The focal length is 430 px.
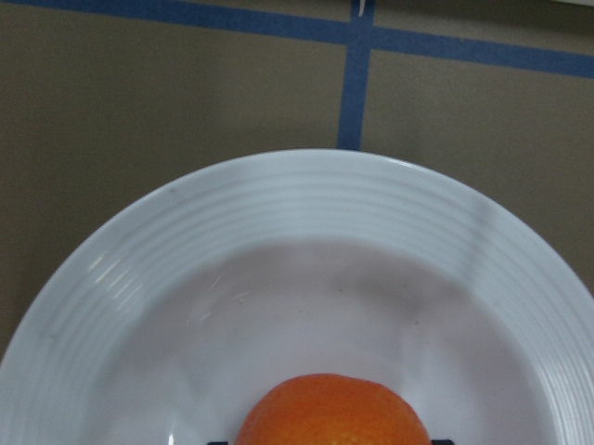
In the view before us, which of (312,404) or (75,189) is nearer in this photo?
(312,404)

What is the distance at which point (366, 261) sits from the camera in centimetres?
15.7

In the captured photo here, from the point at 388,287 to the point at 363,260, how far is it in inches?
0.58

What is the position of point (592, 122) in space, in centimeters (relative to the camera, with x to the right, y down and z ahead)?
(12.5, -4.3, 18.2)

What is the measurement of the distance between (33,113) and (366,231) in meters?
0.143

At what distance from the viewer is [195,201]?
0.475 feet

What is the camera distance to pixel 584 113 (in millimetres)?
182

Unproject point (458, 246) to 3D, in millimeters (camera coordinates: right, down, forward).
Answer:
(55, 7, 148)

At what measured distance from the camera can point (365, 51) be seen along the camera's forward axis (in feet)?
0.593

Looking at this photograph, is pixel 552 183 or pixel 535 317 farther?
pixel 552 183

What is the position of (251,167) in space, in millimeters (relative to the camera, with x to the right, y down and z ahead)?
(-15, -19, 145)

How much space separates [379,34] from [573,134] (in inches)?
3.63

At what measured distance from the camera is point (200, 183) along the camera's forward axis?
144mm

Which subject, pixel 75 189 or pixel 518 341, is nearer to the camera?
pixel 518 341

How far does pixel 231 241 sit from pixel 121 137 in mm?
70

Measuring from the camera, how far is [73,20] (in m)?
0.179

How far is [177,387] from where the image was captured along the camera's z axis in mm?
163

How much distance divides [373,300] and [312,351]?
3.2cm

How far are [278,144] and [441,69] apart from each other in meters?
0.075

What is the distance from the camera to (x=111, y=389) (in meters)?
0.150

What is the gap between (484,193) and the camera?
0.180 m
